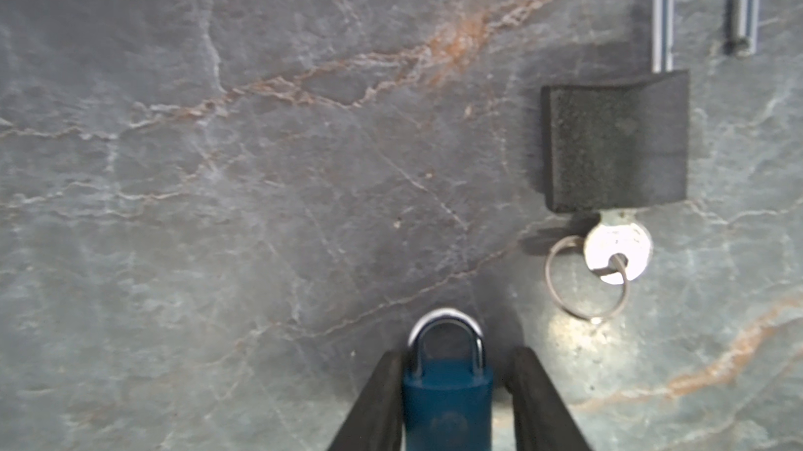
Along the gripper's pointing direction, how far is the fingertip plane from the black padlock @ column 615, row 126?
0.4 inches
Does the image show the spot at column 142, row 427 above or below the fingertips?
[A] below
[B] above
A
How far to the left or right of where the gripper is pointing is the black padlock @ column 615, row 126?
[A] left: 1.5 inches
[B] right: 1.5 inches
B
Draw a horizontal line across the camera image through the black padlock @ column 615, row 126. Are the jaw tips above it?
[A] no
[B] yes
A
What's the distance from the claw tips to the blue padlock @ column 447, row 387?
0.3 inches
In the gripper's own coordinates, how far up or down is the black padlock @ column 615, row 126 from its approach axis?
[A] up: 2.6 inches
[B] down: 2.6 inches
A
